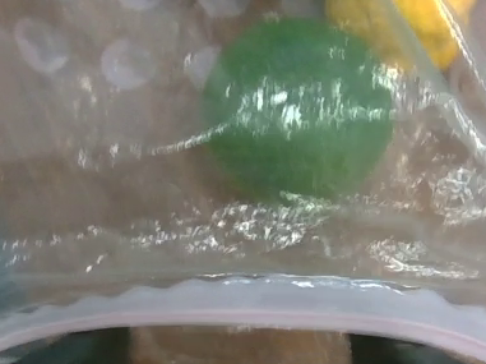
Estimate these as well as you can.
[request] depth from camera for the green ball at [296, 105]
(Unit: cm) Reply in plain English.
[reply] Seen from the camera, the green ball at [296, 105] lies at a depth of 17.5 cm.
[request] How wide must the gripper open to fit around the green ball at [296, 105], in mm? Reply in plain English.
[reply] Edge to edge, the green ball at [296, 105] spans 68 mm.
